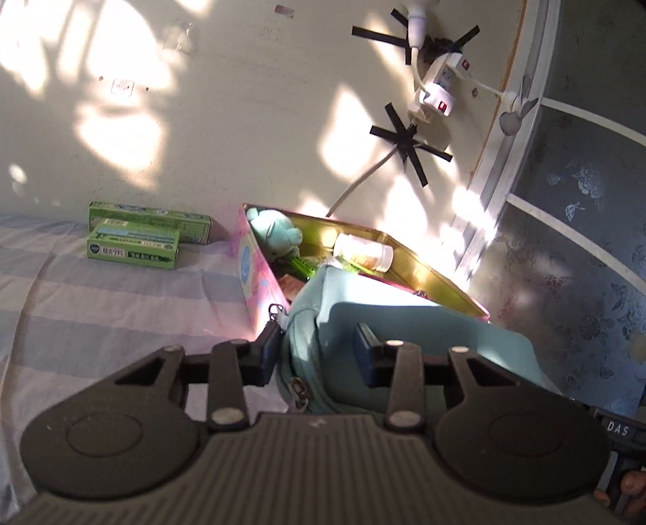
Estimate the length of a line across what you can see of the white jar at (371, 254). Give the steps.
Physical span ≈ 11.2 cm
Opposite edges: (334, 244), (392, 261)
Span in pixels = sqrt((392 - 334)^2 + (261 - 244)^2) = 60 px
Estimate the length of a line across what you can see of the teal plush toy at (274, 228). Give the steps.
Physical span ≈ 7.3 cm
Opposite edges: (266, 209), (288, 256)
Span in pixels = sqrt((288 - 266)^2 + (256 - 209)^2) = 52 px
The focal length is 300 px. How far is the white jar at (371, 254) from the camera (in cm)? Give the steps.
Distance = focal length * physical span / span in pixels = 300 * 11.2 / 60 = 56.0 cm
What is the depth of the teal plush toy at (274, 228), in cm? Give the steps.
Distance = focal length * physical span / span in pixels = 300 * 7.3 / 52 = 42.1 cm
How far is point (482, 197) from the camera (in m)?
0.649
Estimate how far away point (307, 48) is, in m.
0.384
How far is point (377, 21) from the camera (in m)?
0.390
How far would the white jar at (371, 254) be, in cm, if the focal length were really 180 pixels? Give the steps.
Distance = focal length * physical span / span in pixels = 180 * 11.2 / 60 = 33.6 cm
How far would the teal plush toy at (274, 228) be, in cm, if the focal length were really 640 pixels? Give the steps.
Distance = focal length * physical span / span in pixels = 640 * 7.3 / 52 = 89.8 cm
